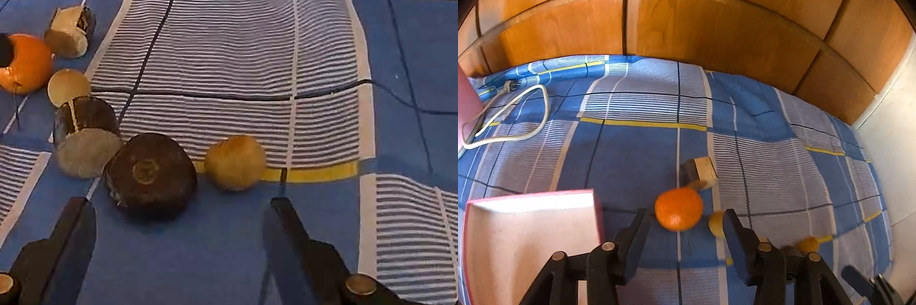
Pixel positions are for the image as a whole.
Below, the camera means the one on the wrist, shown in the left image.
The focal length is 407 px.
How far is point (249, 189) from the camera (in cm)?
18.2
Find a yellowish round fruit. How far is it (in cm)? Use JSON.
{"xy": [235, 162], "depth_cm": 17.2}
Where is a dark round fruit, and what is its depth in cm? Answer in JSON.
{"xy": [149, 175], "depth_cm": 17.5}
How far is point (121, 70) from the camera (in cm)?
25.9
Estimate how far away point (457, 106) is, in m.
0.184
